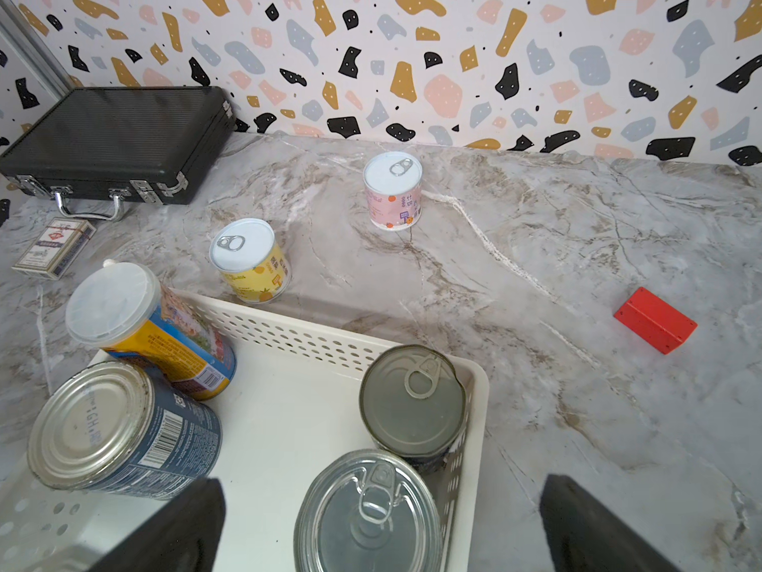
Tell me whether the jaws would still fall short of the yellow can near x=248, y=259 once pushed 70 cm along their axis.

no

Tell me which is closer to the gripper: the white perforated basket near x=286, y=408 or the pink can near x=393, y=170. Use a full sentence.

If you compare the white perforated basket and the pink can near x=393, y=170, the one nearest the gripper jaws is the white perforated basket.

Does the yellow can near x=248, y=259 lie left or right of the jaws? Tell me briefly.

The yellow can near x=248, y=259 lies to the gripper's left.

